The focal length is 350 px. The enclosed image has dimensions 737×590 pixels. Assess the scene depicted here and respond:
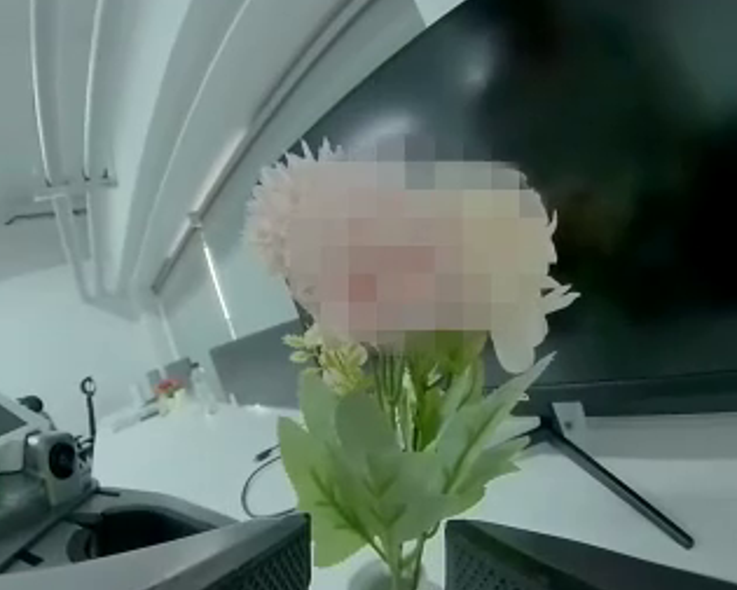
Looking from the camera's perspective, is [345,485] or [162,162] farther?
[162,162]

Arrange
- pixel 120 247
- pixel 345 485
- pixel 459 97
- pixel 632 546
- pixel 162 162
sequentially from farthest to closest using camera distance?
pixel 120 247 → pixel 162 162 → pixel 459 97 → pixel 632 546 → pixel 345 485

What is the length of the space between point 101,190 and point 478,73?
1911mm

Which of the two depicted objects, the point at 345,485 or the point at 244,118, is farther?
the point at 244,118

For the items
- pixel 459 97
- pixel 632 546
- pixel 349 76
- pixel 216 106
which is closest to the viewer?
pixel 632 546

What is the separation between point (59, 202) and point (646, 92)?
2.212 metres

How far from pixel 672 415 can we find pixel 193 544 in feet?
1.573

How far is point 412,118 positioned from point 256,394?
38.78 inches

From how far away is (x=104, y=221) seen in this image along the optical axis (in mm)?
1930

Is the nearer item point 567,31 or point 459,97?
point 567,31

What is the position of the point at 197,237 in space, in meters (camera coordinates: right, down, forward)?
(-0.958, -0.337, 1.888)

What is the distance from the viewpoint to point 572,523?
0.245 metres

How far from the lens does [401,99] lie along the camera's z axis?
12.76 inches

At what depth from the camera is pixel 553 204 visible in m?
0.260

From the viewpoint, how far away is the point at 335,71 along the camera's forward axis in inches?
36.30

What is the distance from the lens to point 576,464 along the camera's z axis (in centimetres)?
31.8

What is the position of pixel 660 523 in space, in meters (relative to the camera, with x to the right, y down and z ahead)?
(0.234, 0.174, 0.195)

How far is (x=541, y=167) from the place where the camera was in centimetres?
25.8

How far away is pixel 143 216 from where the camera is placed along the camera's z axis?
1908 mm

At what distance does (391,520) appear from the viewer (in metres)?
0.102

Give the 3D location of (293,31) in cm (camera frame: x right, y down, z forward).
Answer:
(-21.6, -77.1, 91.1)

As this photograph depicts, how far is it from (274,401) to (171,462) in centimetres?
33.6

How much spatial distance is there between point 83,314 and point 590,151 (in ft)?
12.791
